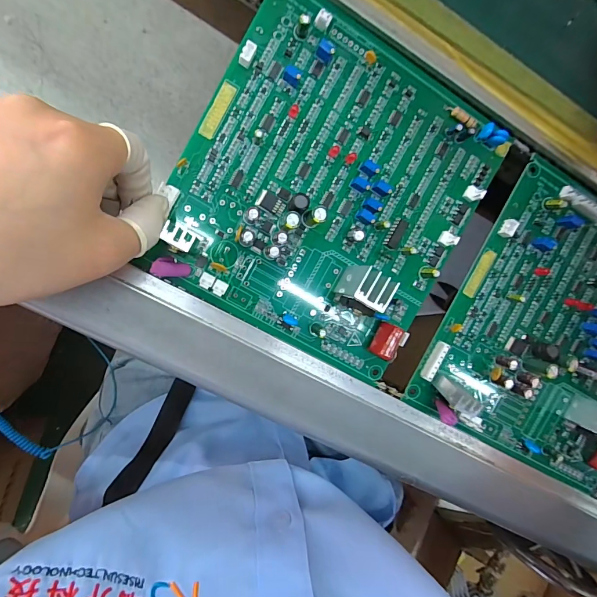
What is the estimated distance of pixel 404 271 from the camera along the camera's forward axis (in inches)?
9.81

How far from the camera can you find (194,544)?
0.631ft

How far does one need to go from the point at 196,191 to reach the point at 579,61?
0.868ft

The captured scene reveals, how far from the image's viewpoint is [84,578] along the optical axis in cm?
15.2

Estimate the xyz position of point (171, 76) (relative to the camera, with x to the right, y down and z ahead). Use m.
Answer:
(-0.105, -0.181, 0.301)

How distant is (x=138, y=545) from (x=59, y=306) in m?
0.130

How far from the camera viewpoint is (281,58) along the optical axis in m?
0.221

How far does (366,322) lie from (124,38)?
0.965 feet

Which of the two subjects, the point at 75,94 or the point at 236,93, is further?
the point at 75,94

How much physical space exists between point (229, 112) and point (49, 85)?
0.181 m

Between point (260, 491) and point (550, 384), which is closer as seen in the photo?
point (260, 491)

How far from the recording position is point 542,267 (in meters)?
0.269

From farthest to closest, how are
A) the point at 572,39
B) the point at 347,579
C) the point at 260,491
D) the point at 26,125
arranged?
the point at 572,39 → the point at 260,491 → the point at 347,579 → the point at 26,125

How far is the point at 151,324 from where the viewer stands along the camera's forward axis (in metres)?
0.209

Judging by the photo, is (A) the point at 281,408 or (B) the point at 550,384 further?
(B) the point at 550,384

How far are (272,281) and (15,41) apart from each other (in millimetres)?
281

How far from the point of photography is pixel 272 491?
23.4 cm

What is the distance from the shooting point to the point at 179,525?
197mm

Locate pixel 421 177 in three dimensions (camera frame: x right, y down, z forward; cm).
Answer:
(7.8, -7.8, 24.6)

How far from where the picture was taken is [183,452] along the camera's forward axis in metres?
0.337

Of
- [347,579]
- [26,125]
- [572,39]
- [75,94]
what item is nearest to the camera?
[26,125]

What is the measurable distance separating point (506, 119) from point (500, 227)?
6.9 cm

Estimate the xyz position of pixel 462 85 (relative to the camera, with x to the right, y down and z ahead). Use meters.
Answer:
(0.102, -0.133, 0.243)
